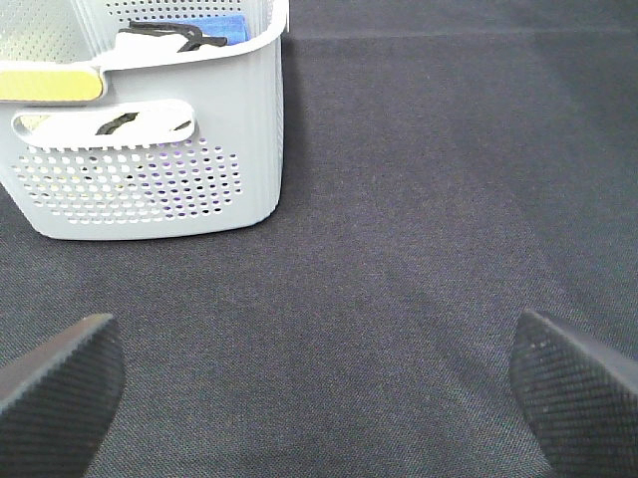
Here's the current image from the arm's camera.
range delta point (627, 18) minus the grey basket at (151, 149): 0.35 meters
